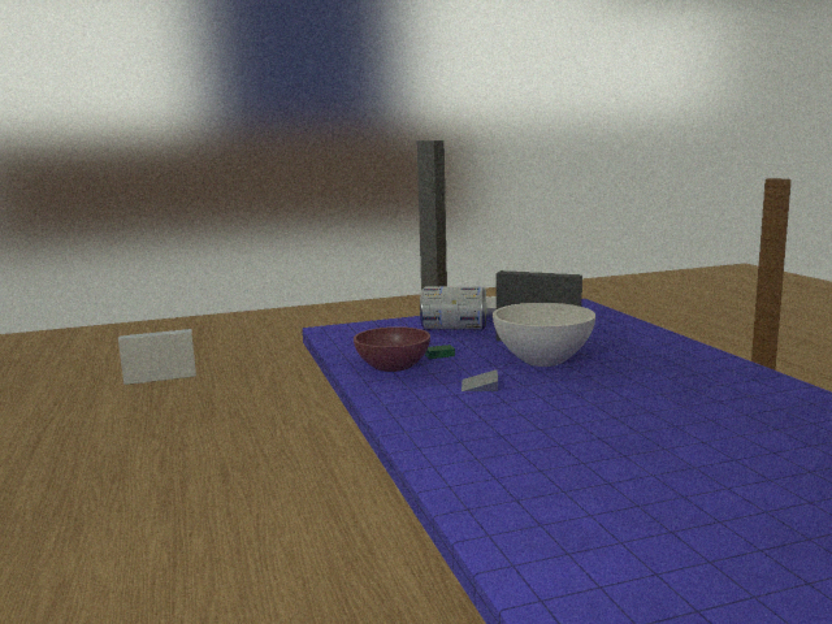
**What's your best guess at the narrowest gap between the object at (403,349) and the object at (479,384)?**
75 millimetres

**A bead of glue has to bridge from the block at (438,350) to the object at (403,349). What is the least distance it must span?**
15 millimetres

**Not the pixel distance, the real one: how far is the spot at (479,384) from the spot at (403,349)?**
122 millimetres

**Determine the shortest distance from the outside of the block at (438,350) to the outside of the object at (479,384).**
109 millimetres

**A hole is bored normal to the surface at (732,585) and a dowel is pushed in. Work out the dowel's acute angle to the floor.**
90 deg

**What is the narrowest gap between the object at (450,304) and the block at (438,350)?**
109 millimetres

